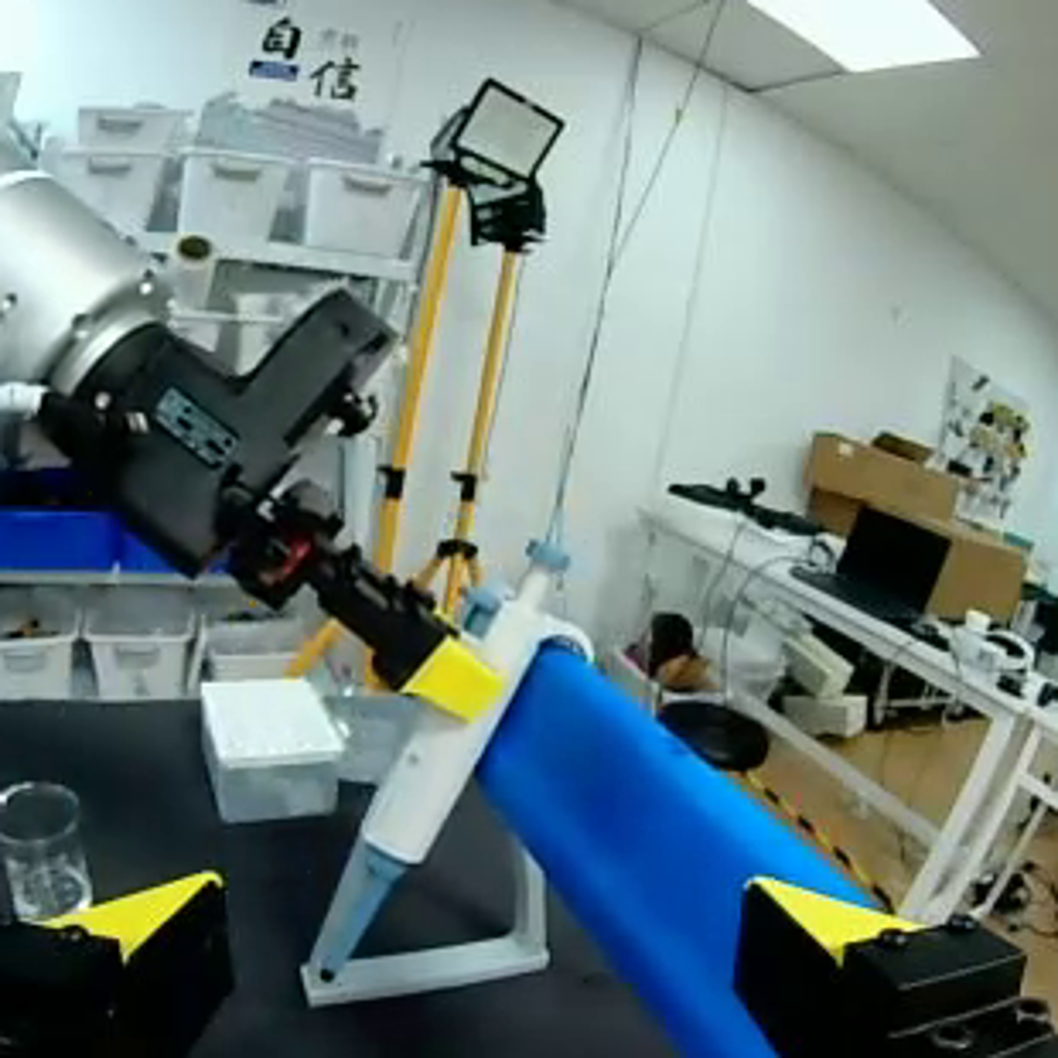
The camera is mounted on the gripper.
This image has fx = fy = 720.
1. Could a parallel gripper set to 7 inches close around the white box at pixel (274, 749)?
Yes
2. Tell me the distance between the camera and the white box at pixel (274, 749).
Approx. 21.5 inches
